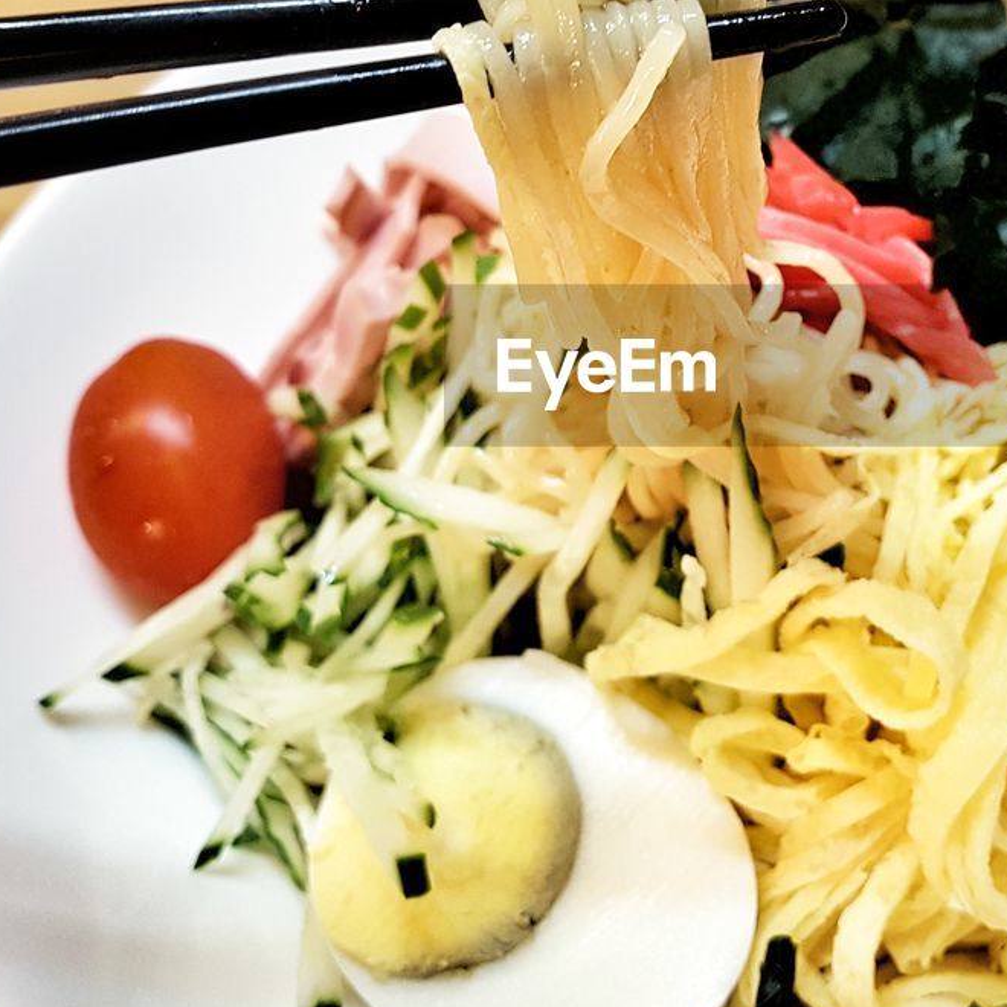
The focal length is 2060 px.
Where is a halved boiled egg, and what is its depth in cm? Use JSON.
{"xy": [540, 878], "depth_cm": 22.8}
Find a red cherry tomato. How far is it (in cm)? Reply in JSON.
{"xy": [171, 464], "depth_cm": 25.0}
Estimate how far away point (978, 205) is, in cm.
25.8
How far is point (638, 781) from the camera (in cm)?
23.3
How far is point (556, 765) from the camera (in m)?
0.233
